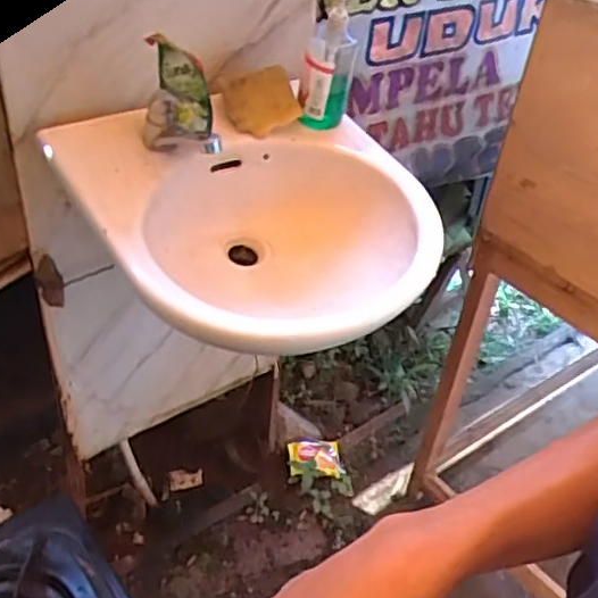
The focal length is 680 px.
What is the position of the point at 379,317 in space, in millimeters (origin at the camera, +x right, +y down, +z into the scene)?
(92, 22, 783)

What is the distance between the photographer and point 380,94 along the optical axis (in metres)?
1.411

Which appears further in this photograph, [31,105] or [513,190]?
[513,190]

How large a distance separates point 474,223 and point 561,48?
1.163 m

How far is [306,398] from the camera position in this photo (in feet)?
6.111

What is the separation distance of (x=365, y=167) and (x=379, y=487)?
966 millimetres

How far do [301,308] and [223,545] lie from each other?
34.57 inches

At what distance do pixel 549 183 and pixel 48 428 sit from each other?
4.413 feet

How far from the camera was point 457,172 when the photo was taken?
1.670 meters

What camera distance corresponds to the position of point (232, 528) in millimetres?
1548

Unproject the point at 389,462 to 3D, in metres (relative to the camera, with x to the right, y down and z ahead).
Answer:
(0.234, 0.422, 1.761)

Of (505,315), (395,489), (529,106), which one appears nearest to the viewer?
(529,106)

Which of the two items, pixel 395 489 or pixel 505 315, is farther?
pixel 505 315

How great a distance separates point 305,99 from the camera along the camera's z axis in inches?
37.60

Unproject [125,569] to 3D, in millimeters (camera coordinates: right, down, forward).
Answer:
(-370, 577, 1459)

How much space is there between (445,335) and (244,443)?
0.784 m

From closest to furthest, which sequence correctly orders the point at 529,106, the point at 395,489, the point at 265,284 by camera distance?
the point at 265,284 < the point at 529,106 < the point at 395,489

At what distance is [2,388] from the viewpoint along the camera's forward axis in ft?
4.574

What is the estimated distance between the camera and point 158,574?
1.467 m

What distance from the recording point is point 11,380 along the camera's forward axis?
1391 mm

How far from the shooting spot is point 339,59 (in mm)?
911

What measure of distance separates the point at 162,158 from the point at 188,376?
56.7 centimetres

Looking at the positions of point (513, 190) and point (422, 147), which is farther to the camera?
point (422, 147)
